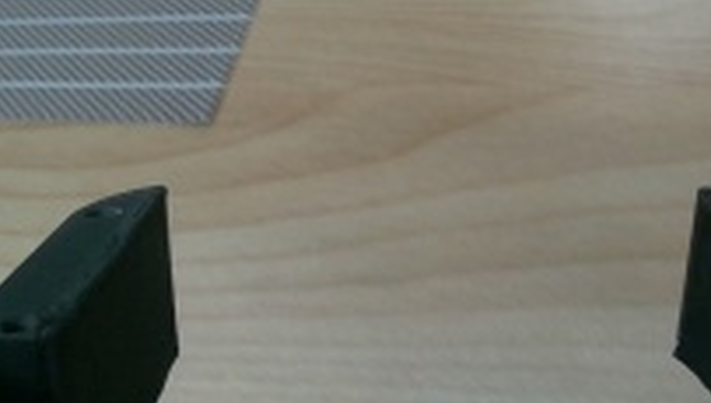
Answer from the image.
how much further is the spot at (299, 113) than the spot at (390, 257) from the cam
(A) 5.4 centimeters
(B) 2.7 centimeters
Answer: (B)
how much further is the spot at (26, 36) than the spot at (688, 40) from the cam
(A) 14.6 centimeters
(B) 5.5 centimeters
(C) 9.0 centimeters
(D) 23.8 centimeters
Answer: (B)
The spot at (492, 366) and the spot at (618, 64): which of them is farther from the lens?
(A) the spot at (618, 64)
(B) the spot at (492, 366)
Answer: (A)
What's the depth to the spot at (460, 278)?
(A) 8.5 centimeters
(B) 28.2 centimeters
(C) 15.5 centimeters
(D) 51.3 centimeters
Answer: (C)
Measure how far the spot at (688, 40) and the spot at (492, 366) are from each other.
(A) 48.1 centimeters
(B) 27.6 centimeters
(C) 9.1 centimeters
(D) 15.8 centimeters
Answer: (C)
